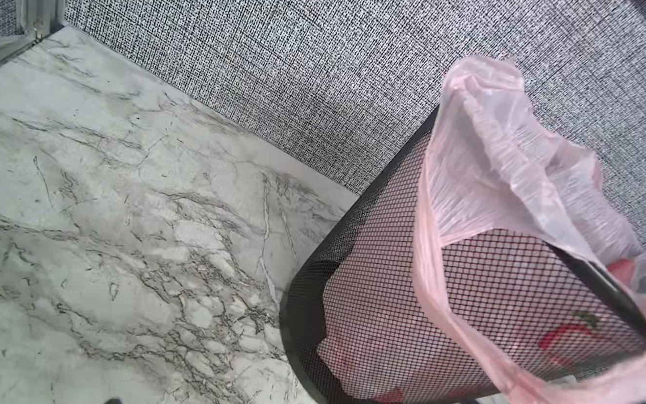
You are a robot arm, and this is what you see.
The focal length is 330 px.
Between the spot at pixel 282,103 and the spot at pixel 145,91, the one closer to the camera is the spot at pixel 145,91.
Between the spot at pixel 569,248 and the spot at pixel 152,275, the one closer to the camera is the spot at pixel 569,248.
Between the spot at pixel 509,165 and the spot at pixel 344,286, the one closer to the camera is the spot at pixel 509,165.
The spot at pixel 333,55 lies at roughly 53.9 cm from the camera.
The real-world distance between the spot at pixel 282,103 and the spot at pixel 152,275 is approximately 36.8 cm.
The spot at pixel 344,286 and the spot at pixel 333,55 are 37.1 cm apart.
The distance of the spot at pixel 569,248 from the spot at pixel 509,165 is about 4.5 cm.
